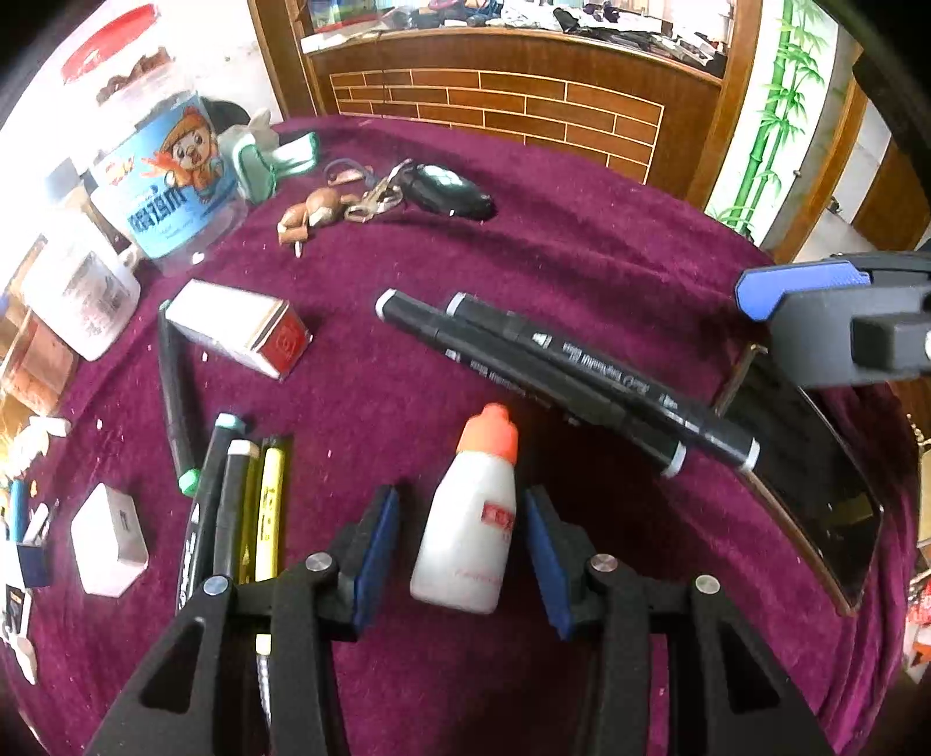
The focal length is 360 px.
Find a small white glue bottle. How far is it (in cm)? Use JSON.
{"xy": [469, 523], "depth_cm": 9.7}
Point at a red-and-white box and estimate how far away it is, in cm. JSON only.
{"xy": [239, 328], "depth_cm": 14.1}
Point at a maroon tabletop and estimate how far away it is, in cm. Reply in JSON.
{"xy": [582, 244], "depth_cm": 18.4}
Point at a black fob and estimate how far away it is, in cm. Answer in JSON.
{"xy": [448, 189], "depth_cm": 20.0}
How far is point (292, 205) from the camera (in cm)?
22.6
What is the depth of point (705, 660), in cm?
4.2
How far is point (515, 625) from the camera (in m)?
0.108
